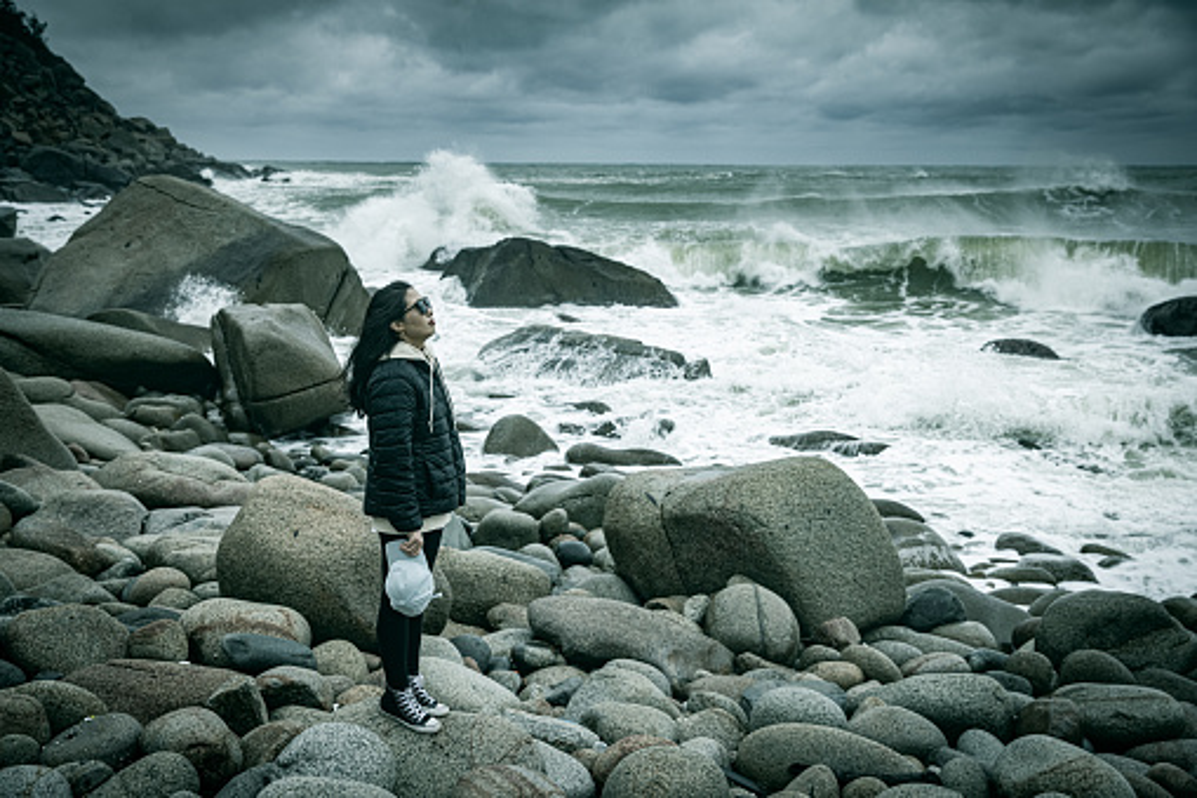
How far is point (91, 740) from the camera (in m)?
3.11
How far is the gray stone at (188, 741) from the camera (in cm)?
309.0
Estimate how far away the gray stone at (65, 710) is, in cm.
329.7
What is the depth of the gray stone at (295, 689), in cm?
365.5
